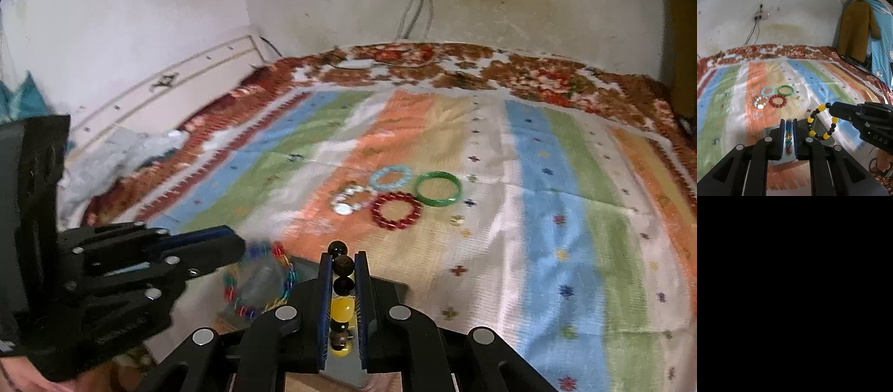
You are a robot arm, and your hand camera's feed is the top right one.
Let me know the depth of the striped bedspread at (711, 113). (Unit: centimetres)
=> 24.6 cm, roughly.
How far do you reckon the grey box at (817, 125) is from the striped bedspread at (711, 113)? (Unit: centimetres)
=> Roughly 37.4 cm in a straight line.
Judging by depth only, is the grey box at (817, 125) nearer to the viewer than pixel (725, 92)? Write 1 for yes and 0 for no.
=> 1
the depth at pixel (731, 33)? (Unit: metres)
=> Roughly 0.662 m.
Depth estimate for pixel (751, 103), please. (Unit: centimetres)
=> Looks like 33.1 cm.
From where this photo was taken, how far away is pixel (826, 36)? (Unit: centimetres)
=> Depth: 109.7 cm.
